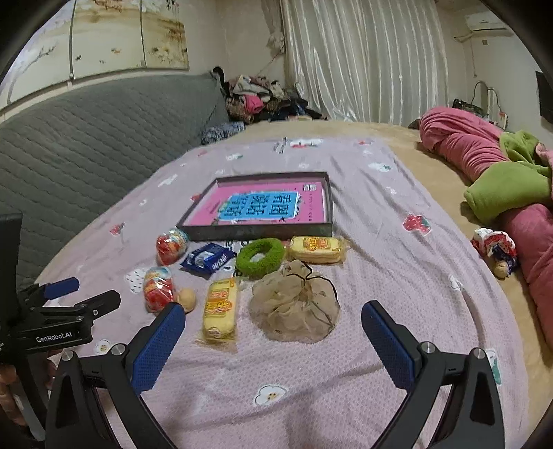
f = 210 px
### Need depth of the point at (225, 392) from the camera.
167 millimeters

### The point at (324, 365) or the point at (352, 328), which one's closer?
the point at (324, 365)

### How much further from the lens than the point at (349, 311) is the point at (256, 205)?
237 millimeters

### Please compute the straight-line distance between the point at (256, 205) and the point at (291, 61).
2515 millimeters

